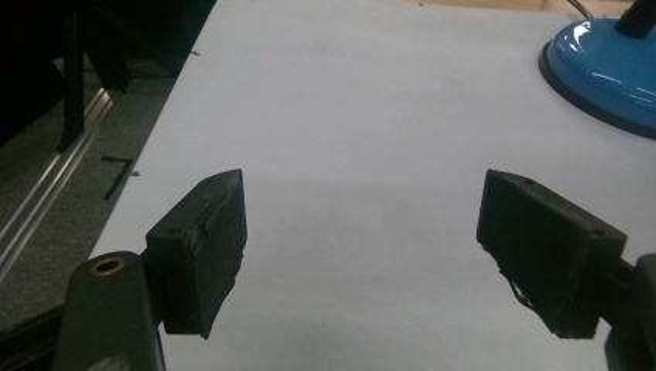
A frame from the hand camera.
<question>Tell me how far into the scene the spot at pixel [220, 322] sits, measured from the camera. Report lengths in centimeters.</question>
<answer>14</answer>
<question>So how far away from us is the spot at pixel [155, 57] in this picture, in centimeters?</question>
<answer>117</answer>
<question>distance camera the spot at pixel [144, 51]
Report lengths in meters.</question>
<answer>1.15</answer>
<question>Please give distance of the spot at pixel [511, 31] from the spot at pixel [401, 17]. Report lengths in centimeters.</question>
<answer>11</answer>
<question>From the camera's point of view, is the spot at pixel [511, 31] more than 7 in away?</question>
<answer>Yes</answer>
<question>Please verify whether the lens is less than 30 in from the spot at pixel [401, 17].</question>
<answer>Yes</answer>
